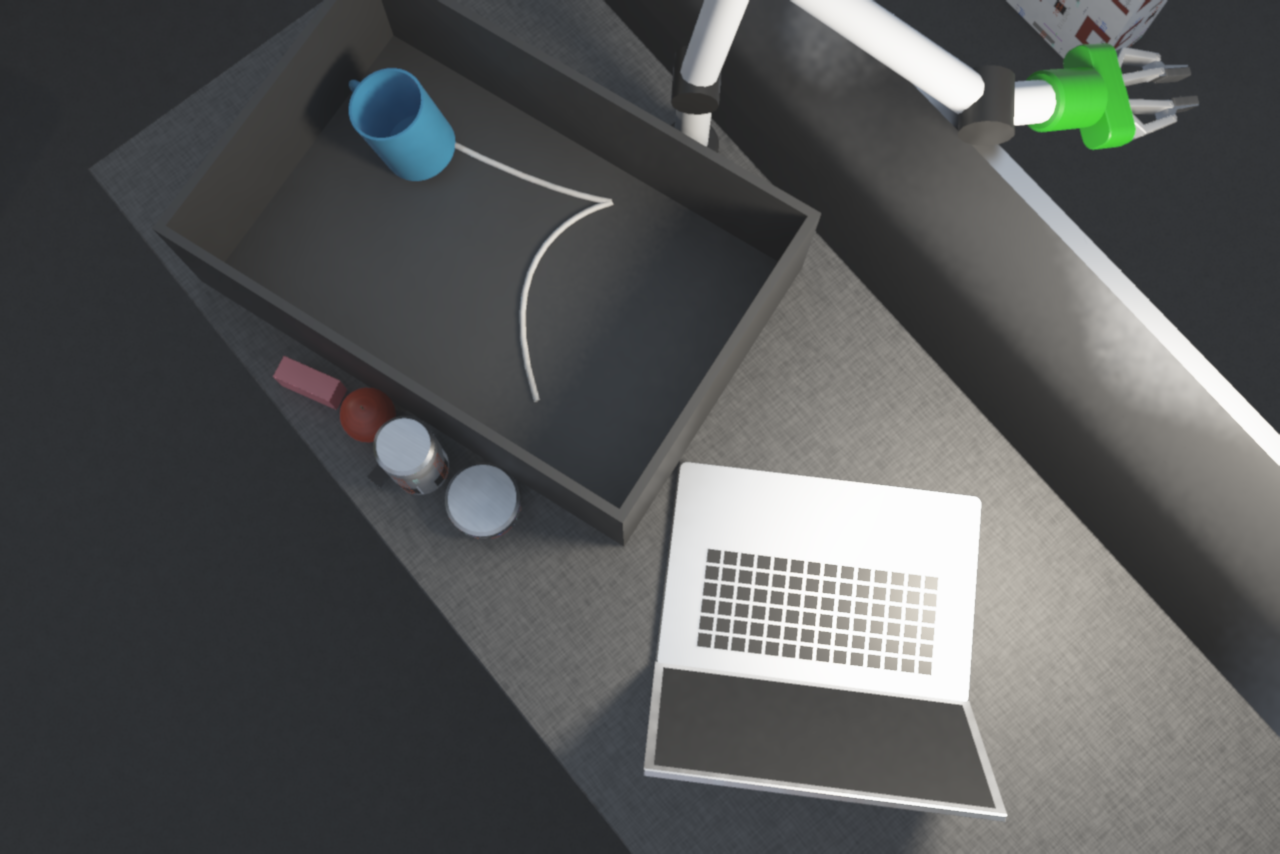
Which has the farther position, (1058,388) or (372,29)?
(372,29)

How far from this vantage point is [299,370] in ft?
5.072

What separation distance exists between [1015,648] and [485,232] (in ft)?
2.579

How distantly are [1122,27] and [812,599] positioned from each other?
1397 millimetres

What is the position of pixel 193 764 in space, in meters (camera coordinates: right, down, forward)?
(-0.752, 0.568, 2.266)

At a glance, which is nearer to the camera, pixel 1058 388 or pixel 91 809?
pixel 1058 388

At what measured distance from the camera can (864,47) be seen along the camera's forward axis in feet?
4.066

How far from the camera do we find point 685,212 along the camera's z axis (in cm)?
163.2

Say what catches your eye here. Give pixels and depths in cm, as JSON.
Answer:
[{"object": "mug", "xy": [392, 114], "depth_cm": 163.0}, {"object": "laptop", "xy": [820, 642], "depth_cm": 150.4}]

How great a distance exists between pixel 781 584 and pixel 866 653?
0.396ft

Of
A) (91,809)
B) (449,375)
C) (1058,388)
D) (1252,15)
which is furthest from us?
(1252,15)

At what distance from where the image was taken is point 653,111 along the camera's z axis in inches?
65.58

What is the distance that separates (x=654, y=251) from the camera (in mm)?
1620

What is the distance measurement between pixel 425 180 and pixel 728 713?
28.92 inches

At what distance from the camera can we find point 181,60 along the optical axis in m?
2.565

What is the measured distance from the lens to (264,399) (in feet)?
7.913

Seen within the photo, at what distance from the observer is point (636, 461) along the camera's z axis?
1.561 metres

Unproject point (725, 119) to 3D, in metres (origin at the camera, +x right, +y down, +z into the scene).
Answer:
(0.113, -0.406, 1.776)
